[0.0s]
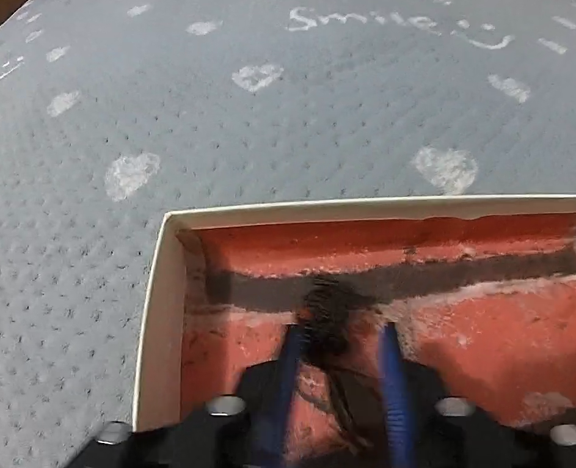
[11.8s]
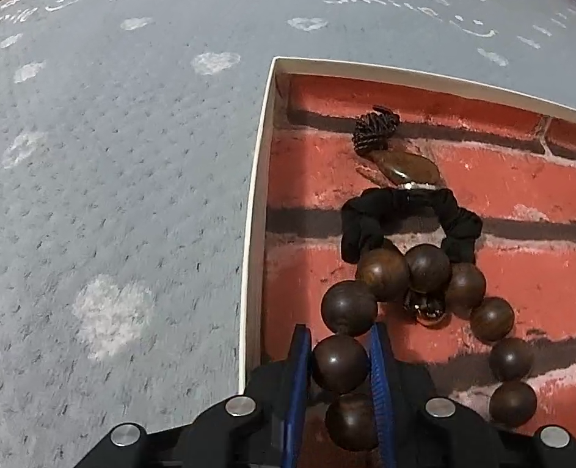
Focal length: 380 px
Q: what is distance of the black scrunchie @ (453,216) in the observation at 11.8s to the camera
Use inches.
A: It's roughly 6.7 inches from the lens.
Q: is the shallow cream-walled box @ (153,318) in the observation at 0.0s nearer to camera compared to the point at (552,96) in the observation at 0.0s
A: yes
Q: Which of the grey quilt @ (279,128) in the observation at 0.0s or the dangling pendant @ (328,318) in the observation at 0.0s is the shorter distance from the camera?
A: the dangling pendant
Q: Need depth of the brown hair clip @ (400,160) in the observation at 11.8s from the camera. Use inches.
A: I'd say 7.7 inches.
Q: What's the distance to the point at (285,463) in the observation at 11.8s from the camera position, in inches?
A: Around 2.5 inches.
